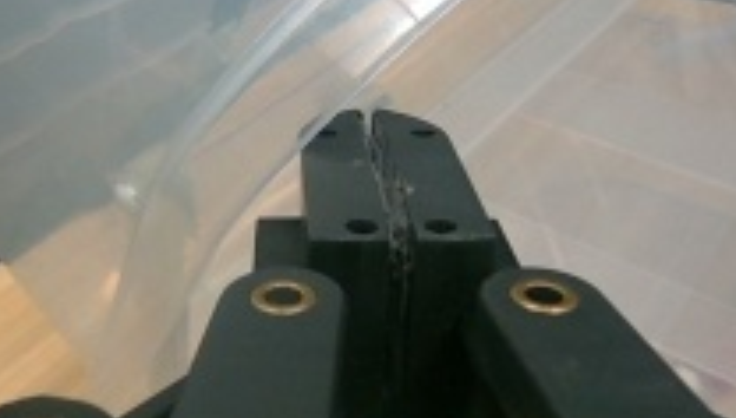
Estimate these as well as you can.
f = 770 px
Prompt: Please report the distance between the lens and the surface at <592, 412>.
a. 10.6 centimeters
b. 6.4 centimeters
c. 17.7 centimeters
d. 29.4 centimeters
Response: b

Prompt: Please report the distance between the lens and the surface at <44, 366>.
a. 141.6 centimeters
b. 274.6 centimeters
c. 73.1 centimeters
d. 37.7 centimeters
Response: d

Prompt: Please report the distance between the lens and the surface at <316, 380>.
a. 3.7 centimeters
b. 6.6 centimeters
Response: b

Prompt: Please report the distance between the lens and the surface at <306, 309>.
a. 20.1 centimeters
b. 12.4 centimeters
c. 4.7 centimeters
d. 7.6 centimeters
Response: d

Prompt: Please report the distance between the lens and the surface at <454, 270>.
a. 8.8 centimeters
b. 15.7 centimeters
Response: a

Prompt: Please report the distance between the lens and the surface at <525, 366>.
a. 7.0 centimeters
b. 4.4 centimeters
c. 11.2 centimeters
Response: a

